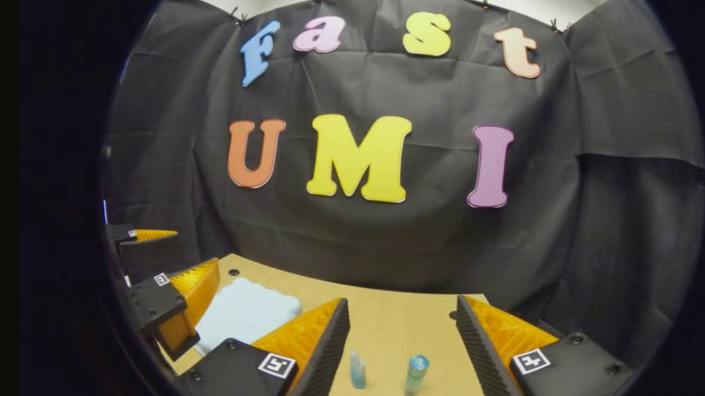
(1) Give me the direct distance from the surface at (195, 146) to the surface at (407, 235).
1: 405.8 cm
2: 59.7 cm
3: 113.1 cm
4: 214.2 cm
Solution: 3
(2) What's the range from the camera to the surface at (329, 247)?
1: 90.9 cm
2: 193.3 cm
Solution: 1
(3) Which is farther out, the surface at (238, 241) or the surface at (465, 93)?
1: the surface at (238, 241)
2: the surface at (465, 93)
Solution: 1
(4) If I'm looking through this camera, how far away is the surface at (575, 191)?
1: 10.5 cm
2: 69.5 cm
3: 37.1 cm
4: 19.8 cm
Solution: 2
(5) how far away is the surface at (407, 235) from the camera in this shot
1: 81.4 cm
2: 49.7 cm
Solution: 1
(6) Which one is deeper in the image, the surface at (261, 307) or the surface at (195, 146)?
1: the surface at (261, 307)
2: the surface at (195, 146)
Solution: 2
